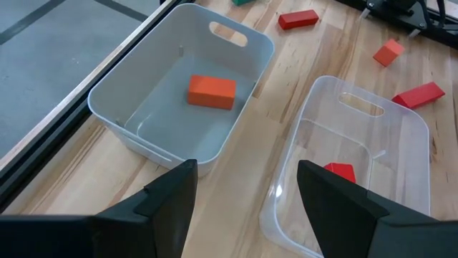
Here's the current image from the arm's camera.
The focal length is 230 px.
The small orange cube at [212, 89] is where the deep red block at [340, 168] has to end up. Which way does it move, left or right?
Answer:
Left
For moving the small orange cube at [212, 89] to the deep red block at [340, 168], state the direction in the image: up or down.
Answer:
Down
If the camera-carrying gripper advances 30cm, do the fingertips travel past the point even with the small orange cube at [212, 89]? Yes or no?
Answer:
Yes
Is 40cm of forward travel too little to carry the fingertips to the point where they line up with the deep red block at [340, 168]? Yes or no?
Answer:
No
